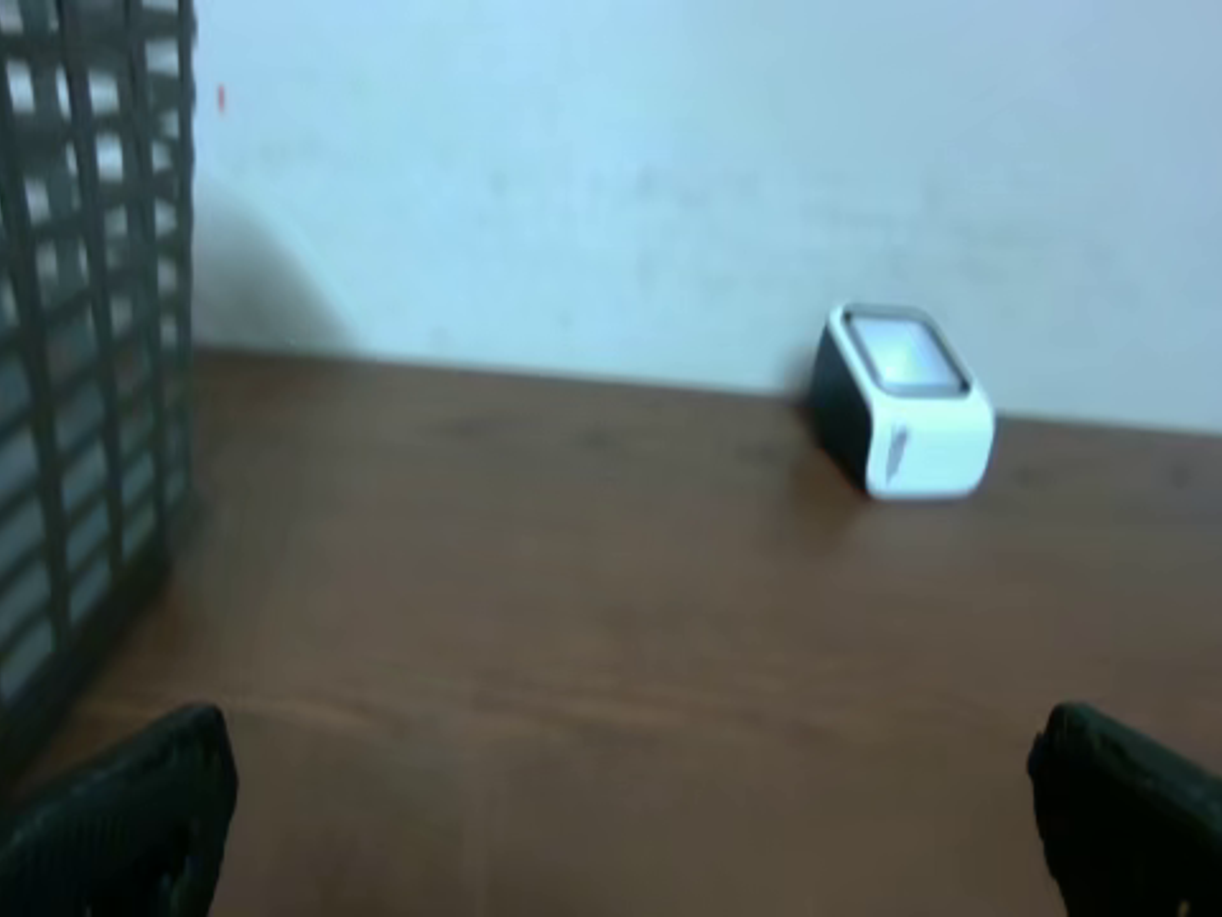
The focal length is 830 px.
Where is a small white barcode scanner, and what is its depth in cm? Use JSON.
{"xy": [902, 411], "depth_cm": 49.3}
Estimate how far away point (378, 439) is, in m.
0.506
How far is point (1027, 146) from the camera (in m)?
0.572
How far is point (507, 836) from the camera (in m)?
0.283
